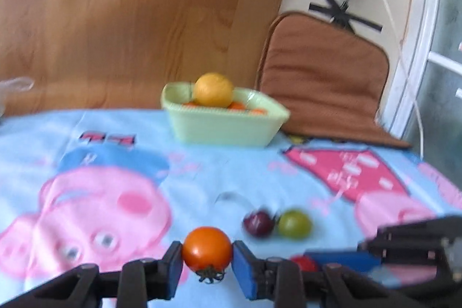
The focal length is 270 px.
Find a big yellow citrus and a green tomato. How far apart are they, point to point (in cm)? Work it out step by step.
Big yellow citrus: pixel (213, 89), depth ≈ 41.5 cm
Green tomato: pixel (294, 224), depth ≈ 21.6 cm
Difference in the image plane ≈ 19.5 cm
Depth difference = 41.5 - 21.6 = 19.9 cm
Total distance = √(difference in the image plane² + depth difference²) = √(19.5² + 19.9²) = 27.9 cm
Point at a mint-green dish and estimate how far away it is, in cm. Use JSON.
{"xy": [207, 125], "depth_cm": 33.7}
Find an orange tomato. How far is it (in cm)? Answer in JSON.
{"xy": [207, 247], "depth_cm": 14.4}
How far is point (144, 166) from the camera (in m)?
0.30
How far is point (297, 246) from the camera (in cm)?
22.3
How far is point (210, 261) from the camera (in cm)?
14.2
